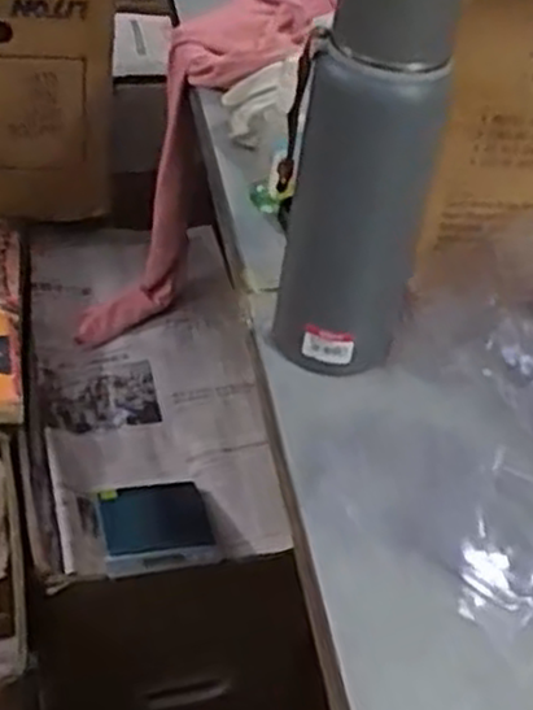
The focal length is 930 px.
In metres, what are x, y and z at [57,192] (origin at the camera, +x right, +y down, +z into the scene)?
(-0.279, -0.217, 1.219)

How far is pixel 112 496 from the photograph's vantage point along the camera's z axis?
3.278 ft

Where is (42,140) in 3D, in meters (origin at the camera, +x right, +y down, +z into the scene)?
(-0.282, -0.269, 1.138)

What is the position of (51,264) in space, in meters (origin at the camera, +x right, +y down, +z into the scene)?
(-0.294, -0.125, 1.258)

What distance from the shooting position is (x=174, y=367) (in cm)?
117.2

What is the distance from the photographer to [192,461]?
3.449 ft

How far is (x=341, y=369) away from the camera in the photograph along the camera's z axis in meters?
0.638

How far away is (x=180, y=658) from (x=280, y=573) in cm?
21.9

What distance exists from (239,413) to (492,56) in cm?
62.6

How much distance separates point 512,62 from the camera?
1.903ft

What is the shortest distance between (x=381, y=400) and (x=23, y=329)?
2.052 feet

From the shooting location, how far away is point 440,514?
1.761 ft

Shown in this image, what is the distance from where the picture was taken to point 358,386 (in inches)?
24.74

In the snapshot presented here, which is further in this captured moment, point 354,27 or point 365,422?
point 365,422

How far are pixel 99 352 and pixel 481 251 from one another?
0.628 meters

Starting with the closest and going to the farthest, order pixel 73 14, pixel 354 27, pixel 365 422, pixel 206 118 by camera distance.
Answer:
pixel 354 27 < pixel 365 422 < pixel 206 118 < pixel 73 14

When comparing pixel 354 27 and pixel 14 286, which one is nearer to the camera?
pixel 354 27

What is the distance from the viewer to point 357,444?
582mm

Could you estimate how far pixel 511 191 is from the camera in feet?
2.134

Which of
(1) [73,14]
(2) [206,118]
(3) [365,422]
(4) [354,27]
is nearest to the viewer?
(4) [354,27]

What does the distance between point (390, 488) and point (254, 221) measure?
1.050 ft

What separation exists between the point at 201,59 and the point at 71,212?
36.0 centimetres

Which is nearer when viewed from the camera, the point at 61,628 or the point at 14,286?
the point at 61,628
